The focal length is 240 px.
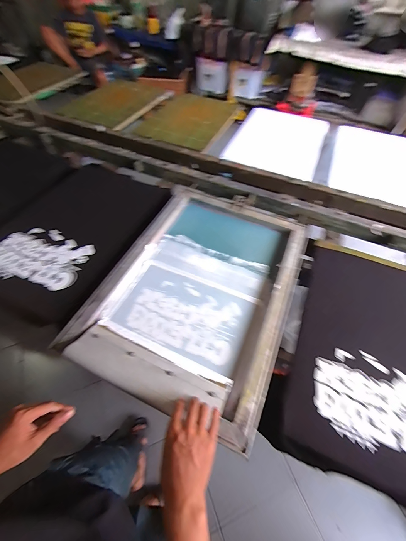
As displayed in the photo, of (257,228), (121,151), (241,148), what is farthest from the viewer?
(241,148)

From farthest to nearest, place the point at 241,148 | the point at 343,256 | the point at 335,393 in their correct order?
the point at 241,148, the point at 343,256, the point at 335,393

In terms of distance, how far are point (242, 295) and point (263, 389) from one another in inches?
9.77

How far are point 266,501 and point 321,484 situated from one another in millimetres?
285

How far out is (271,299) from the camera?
25.65 inches

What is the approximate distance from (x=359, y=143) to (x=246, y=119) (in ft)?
2.28

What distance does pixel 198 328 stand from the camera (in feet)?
2.02

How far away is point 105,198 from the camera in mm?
1029

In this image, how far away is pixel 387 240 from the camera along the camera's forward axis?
0.83m

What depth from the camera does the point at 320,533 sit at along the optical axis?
3.635 feet

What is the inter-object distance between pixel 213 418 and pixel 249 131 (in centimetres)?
148.0

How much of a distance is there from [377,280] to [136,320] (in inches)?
27.60

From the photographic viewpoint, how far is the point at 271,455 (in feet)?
4.11

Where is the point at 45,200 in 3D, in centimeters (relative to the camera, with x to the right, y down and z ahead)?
(-61.4, -27.1, 93.2)

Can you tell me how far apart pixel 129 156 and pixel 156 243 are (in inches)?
18.86

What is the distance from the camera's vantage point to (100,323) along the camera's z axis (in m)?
0.61

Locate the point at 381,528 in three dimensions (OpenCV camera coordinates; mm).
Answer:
(824, 1187, 1102)

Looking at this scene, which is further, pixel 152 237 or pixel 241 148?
pixel 241 148

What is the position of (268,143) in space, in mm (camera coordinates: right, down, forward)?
(376, -731, 1376)

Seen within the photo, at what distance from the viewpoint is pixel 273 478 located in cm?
121.9

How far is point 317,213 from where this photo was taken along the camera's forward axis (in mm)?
865

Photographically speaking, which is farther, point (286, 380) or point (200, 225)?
point (200, 225)

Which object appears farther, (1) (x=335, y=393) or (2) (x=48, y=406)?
(1) (x=335, y=393)
